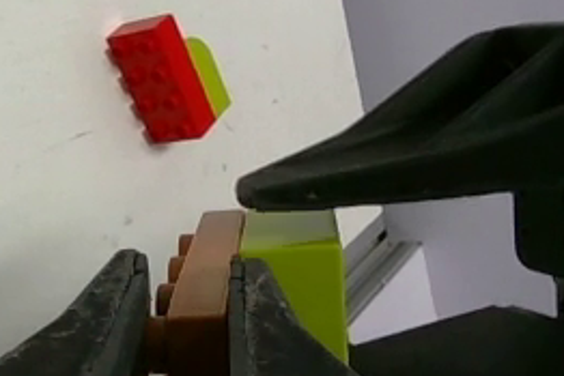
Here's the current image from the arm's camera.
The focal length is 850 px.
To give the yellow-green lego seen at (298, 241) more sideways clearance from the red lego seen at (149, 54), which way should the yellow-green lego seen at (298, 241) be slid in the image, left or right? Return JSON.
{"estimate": "right"}

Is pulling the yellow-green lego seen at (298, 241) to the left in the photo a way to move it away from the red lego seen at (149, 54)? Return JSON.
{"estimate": "no"}

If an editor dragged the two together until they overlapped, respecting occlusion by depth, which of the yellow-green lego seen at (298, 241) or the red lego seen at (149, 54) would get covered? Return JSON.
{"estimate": "the red lego"}

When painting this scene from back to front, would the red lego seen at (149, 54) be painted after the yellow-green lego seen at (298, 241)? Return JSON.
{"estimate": "no"}

